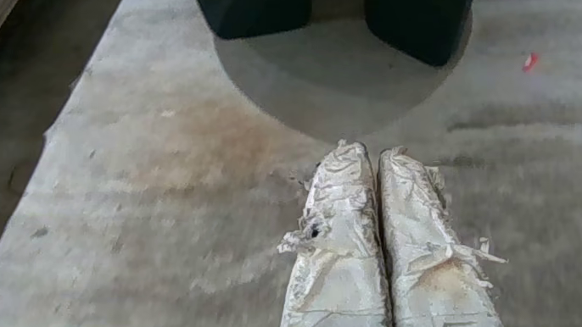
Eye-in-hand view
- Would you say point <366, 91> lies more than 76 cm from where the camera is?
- yes
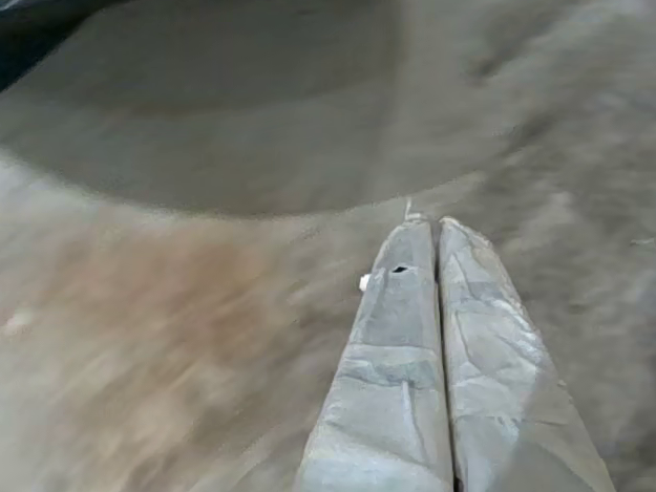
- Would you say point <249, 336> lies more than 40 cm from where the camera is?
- yes
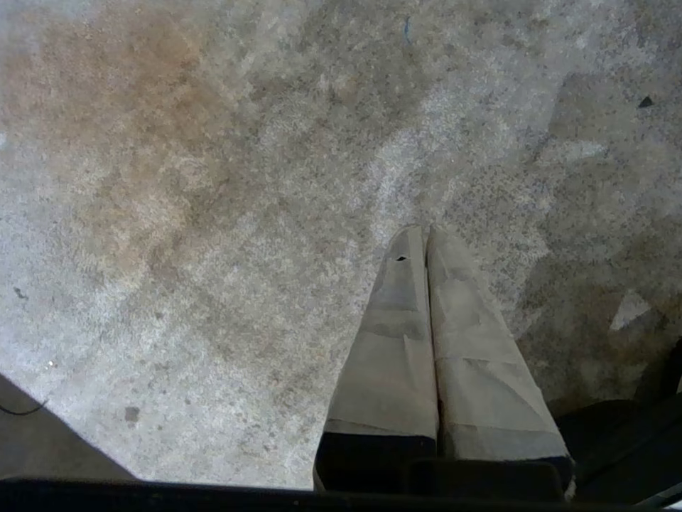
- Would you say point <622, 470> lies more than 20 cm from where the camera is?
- yes
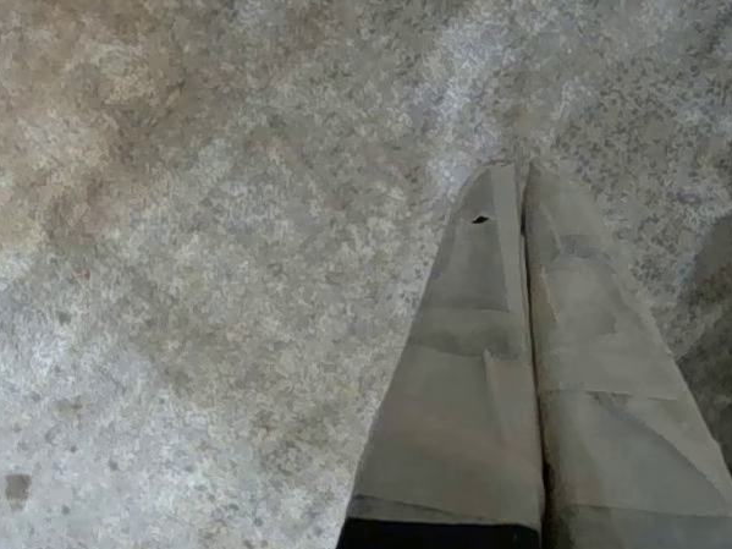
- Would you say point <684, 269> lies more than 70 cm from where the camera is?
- no
